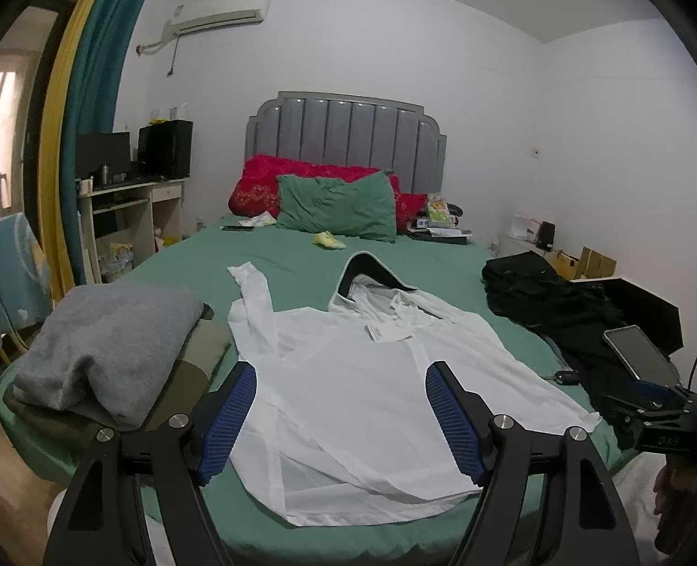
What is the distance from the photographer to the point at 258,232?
50.32 inches

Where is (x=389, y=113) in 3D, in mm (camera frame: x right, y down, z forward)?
(305, -1227, 1746)

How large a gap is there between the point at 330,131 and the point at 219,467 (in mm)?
2064

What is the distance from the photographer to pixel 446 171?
199.5cm

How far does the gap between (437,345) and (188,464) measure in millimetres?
535

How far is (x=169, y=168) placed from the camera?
4.997 feet

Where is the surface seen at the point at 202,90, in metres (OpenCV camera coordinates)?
(-1.111, -1.507, 1.567)

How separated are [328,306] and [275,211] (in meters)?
1.06

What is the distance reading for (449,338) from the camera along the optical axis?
55.6 cm

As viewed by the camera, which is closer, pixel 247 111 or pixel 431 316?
pixel 431 316

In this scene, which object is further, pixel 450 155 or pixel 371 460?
pixel 450 155

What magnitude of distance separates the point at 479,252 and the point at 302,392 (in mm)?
1279

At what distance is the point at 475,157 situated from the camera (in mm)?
1952

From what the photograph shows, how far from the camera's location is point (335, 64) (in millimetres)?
1606

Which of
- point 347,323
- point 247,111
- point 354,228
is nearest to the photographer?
point 347,323

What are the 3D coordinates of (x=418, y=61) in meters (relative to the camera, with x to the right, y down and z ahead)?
(0.556, -1.711, 1.616)

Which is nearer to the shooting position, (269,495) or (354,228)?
(269,495)

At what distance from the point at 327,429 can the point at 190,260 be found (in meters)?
0.76

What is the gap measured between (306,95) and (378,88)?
0.53 m

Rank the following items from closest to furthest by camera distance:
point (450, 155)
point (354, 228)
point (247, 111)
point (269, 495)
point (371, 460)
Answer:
point (269, 495)
point (371, 460)
point (354, 228)
point (247, 111)
point (450, 155)

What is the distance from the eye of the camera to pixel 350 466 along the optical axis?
273 mm

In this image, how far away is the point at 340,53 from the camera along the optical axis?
5.149 ft

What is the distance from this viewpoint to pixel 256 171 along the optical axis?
1.55 metres
